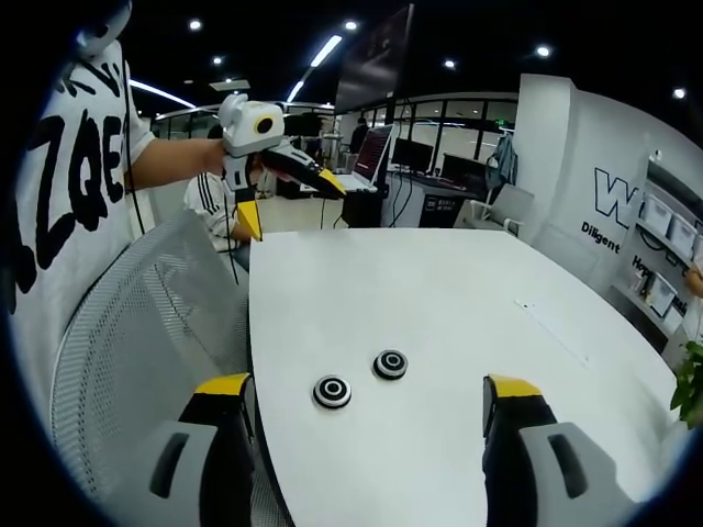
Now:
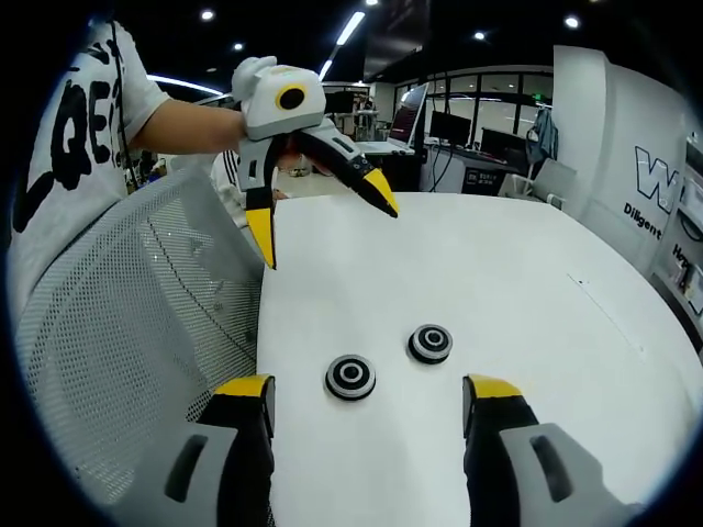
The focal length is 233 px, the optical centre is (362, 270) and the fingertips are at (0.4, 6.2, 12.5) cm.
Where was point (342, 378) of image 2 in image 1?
[326, 391]
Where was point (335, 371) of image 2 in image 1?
[321, 387]
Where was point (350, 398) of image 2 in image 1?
[333, 406]
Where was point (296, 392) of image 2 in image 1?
[288, 401]
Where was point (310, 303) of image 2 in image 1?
[291, 331]
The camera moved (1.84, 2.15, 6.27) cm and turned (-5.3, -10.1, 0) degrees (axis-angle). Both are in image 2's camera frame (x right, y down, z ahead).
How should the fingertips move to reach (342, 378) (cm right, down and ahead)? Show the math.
Same point in image 1: (326, 391)
Lens distortion: too large to triangulate
Estimated depth ~ 17.8 cm
Right of the camera ~ -1.7 cm
Down from the camera ~ 8.9 cm
From the fingertips = (right, down, depth) - fingertips = (-1.7, 8.9, 17.8) - (0.4, 6.2, 12.5) = (-2.1, 2.7, 5.3) cm
Between the fingers? no
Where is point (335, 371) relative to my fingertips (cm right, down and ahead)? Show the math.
Same point in image 1: (321, 387)
Lens distortion: too large to triangulate
Estimated depth ~ 18.5 cm
Right of the camera ~ -2.3 cm
Down from the camera ~ 8.7 cm
From the fingertips = (right, down, depth) - fingertips = (-2.3, 8.7, 18.5) - (0.4, 6.2, 12.5) = (-2.7, 2.5, 6.0) cm
Between the fingers? no
